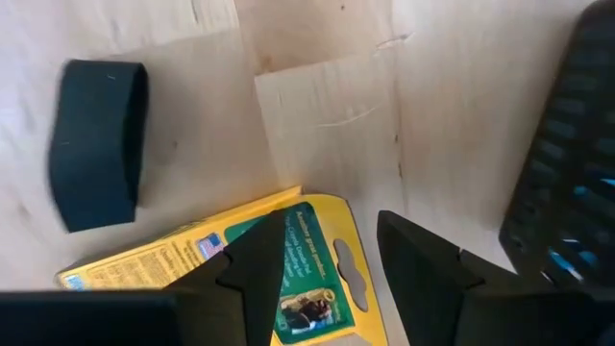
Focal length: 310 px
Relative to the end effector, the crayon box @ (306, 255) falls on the left.
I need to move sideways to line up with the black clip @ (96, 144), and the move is 71 millimetres to the left.
